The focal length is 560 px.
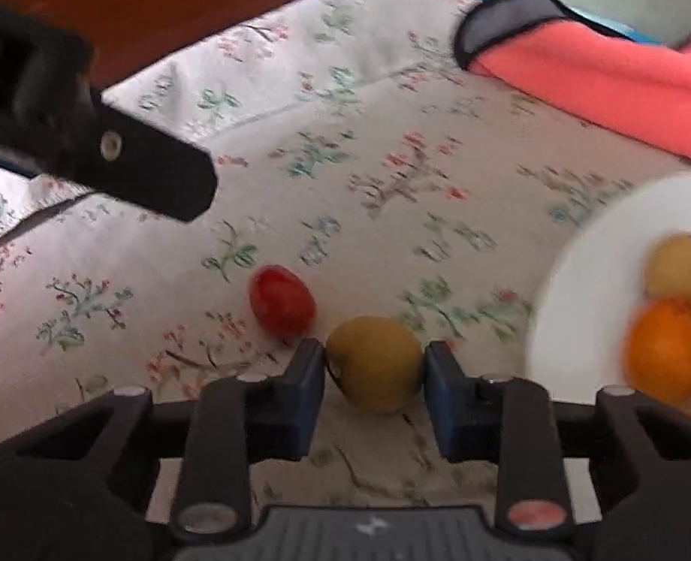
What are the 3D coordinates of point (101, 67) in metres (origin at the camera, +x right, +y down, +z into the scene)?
(-0.145, -0.121, 0.290)

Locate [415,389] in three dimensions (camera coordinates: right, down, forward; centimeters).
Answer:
(1.8, 2.8, 14.2)

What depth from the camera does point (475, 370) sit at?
0.572 ft

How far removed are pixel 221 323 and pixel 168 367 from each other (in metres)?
0.026

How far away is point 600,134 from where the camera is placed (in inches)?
9.79

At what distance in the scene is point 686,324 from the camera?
137mm

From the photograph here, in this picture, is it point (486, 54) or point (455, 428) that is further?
point (486, 54)

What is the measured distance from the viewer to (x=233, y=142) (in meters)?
0.286

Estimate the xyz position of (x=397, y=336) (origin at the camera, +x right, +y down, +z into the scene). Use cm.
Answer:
(1.3, 1.4, 14.1)

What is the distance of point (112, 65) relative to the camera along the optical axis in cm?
29.2

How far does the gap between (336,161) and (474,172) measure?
6.5 cm

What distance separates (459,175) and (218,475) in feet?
0.648

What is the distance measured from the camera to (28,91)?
0.222 feet

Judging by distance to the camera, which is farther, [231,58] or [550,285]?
[231,58]

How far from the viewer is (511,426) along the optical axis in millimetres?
81

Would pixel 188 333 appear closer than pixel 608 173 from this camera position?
Yes

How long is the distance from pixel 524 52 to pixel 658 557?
26.6 cm

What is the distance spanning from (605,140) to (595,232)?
0.281ft

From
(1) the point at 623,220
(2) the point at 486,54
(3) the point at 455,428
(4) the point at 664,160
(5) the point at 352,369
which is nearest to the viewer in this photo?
(3) the point at 455,428

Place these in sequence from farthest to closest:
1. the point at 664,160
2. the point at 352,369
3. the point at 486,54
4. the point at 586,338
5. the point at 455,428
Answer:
1. the point at 486,54
2. the point at 664,160
3. the point at 586,338
4. the point at 352,369
5. the point at 455,428

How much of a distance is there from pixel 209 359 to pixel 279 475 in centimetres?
5.3

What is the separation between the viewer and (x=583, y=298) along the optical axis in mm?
173

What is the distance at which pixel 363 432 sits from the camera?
6.60 inches
